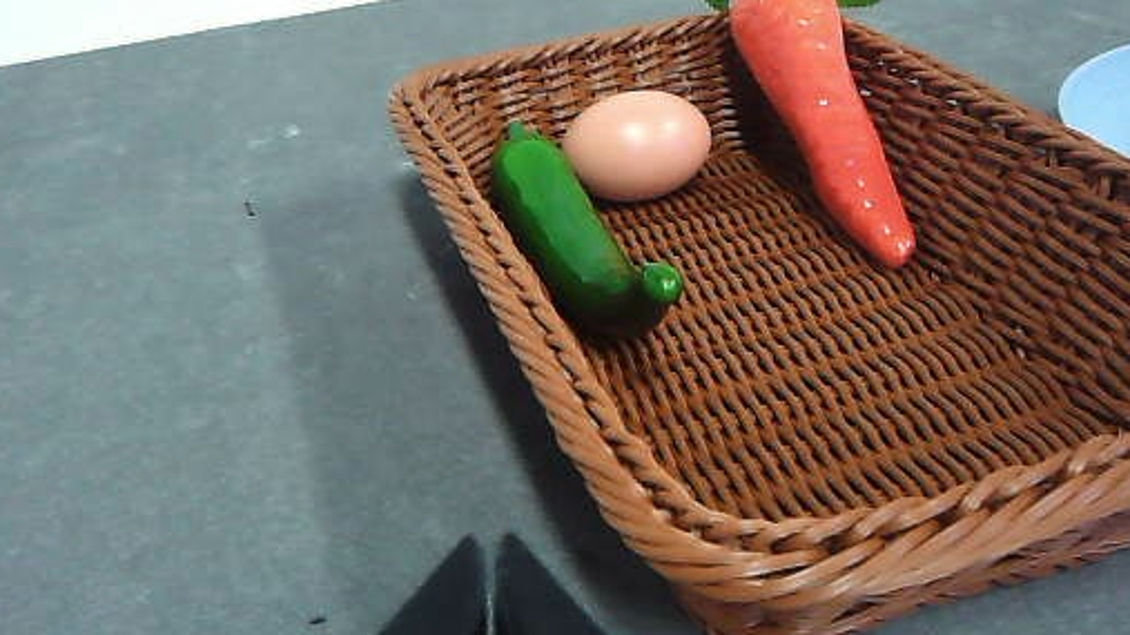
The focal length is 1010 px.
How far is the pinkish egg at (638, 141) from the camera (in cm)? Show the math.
True size ≈ 4.4 cm
Endpoints: (611, 97), (669, 192)
Size in pixels = √((669 − 611)² + (192 − 97)²) = 111 px
Depth = focal length × true size / size in pixels = 1010 × 4.4 / 111 = 40.0 cm
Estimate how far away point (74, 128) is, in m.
0.574
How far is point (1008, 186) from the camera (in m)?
0.331
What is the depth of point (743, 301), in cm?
35.0
